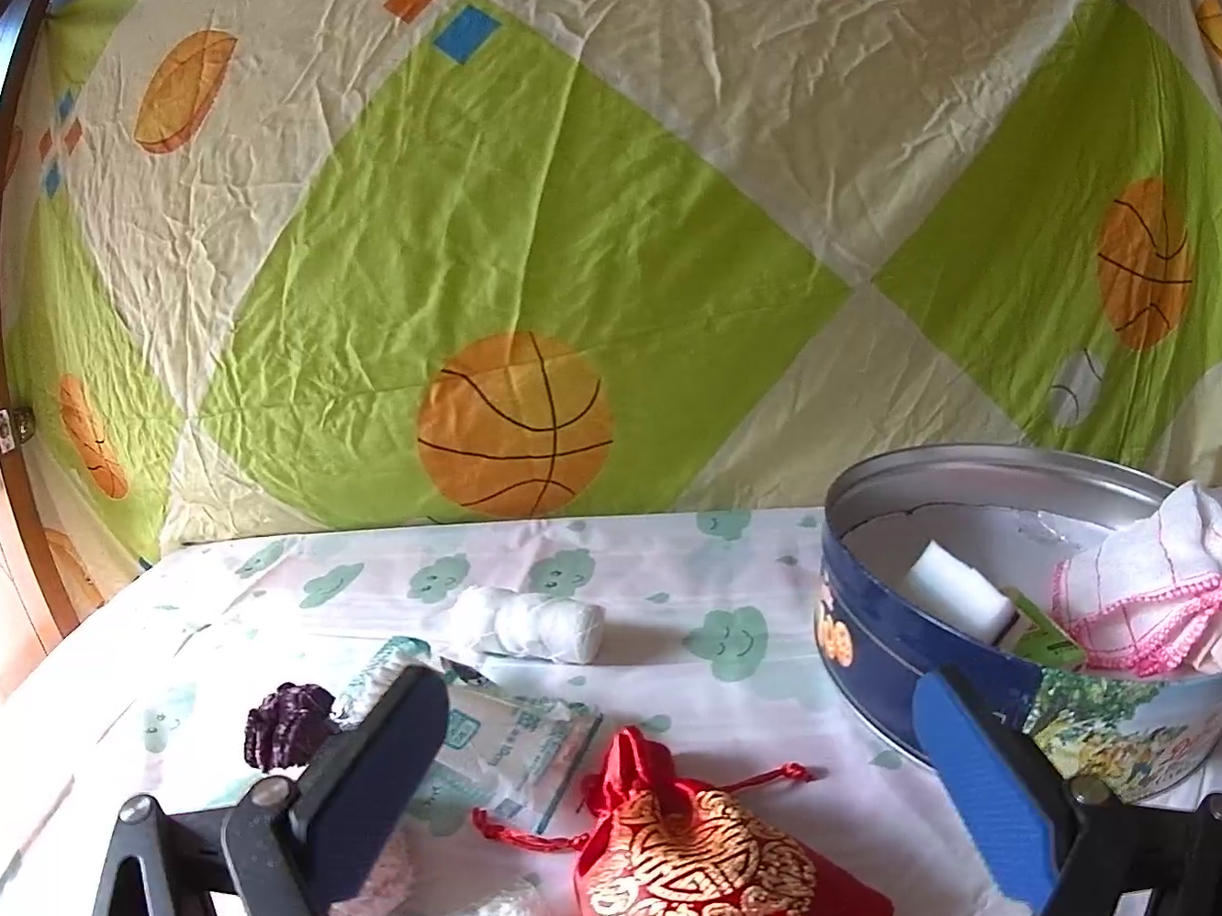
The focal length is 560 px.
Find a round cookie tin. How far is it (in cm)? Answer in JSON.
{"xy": [1014, 510], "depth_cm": 37.6}
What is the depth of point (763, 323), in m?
0.366
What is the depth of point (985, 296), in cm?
37.2
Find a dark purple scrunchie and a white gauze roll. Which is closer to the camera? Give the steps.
Dark purple scrunchie: at (289, 726), depth ≈ 18.8 cm
White gauze roll: at (488, 619), depth ≈ 28.0 cm
Comparison: 18.8 < 28.0
Answer: dark purple scrunchie
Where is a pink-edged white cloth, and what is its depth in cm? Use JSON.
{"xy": [1156, 597], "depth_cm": 19.9}
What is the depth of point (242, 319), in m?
0.331
